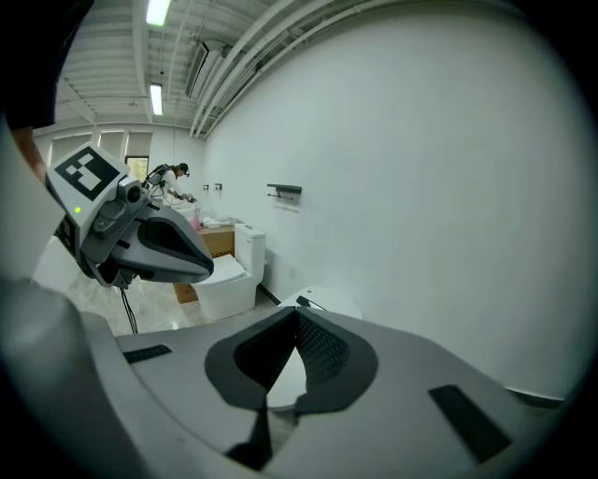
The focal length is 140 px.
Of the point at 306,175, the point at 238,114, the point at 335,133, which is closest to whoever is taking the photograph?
the point at 335,133

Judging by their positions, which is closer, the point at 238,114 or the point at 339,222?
the point at 339,222

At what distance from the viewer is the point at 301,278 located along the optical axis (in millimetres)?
1022

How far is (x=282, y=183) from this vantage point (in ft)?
3.51

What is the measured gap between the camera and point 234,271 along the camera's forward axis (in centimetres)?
100.8

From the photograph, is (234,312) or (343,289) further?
(234,312)

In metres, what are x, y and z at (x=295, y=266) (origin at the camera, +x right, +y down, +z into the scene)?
(-0.008, 0.221, 1.048)

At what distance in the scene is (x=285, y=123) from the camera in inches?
38.74

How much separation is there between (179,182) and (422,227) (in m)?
4.90

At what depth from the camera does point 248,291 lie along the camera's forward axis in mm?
1104

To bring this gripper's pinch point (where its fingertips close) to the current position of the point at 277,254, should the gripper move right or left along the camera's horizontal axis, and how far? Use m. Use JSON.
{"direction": "left", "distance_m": 0.163}

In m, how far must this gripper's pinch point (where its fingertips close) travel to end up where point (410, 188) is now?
0.69

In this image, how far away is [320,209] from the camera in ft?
2.79

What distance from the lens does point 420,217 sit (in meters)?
0.48

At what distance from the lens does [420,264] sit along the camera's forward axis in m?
0.49

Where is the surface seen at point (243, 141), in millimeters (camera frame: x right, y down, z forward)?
(-669, -1194, 1514)

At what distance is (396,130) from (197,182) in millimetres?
4605

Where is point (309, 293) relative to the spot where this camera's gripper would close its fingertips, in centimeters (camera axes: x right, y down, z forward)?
(8.0, 26.3, 64.9)

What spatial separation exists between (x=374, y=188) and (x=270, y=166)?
0.91 metres

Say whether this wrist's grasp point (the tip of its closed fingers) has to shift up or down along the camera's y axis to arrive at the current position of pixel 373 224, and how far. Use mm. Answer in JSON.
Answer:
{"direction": "up", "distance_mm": 111}

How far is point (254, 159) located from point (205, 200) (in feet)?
8.59

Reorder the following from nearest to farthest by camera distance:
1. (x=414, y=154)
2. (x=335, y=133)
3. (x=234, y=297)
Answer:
(x=414, y=154)
(x=335, y=133)
(x=234, y=297)

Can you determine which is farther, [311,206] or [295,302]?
[311,206]

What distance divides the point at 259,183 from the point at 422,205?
128.3cm

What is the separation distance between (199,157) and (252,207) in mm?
3593

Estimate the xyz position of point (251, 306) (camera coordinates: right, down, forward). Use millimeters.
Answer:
(-417, 645, 1199)

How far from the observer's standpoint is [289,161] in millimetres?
996
